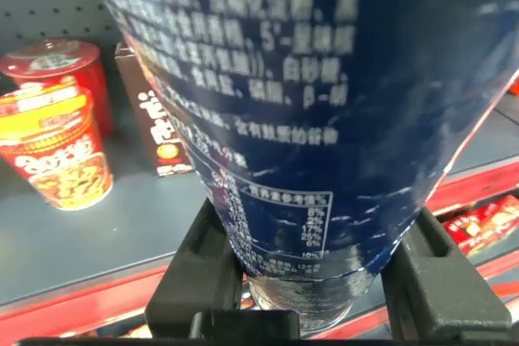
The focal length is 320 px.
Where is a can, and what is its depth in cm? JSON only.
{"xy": [35, 124], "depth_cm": 26.6}
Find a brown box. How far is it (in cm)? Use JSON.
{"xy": [160, 135], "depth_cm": 32.9}
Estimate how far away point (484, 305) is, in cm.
6.7
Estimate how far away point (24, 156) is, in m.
0.26
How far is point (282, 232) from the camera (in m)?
0.06
